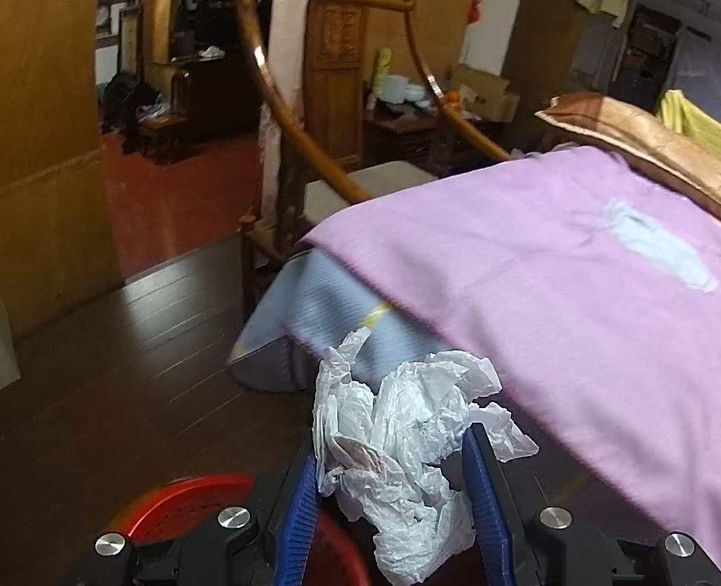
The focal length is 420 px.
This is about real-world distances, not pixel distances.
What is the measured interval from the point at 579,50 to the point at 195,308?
2370 millimetres

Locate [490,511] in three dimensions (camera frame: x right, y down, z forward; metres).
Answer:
(0.027, 0.046, 0.077)

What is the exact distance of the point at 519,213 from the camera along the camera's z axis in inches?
13.24

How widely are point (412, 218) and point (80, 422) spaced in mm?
1067

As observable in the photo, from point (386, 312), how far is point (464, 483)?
12.4 cm

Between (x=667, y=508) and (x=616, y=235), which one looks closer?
(x=667, y=508)

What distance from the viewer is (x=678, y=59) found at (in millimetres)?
3232

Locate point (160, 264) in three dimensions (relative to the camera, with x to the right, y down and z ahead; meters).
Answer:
(-0.790, -0.123, 1.539)

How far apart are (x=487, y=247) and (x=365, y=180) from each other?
75.6 centimetres

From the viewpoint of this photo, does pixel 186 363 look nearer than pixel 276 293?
No

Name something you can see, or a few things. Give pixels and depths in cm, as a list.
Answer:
- crumpled white plastic bag [405, 437]: 10.9 cm
- wooden chair [326, 117]: 93.5 cm
- red trash basket [326, 584]: 30.1 cm

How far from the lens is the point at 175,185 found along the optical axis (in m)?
2.307

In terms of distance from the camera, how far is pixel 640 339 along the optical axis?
22.9 cm

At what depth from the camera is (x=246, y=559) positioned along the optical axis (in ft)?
0.216

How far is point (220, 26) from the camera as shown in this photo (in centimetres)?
296.0

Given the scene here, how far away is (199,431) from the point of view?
3.163ft

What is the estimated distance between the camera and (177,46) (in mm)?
2789

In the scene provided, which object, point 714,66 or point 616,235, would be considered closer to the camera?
point 616,235
